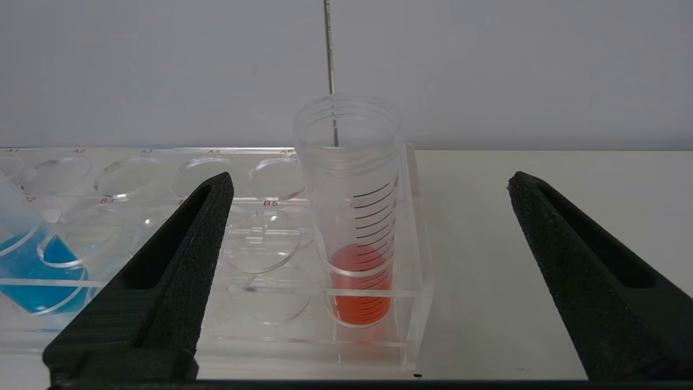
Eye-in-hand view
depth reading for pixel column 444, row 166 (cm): 29.0
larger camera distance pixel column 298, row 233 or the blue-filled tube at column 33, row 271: pixel column 298, row 233
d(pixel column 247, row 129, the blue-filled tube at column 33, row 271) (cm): 17.8
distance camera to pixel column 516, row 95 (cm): 26.8
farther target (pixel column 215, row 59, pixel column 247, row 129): pixel column 247, row 129
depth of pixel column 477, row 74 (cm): 25.8
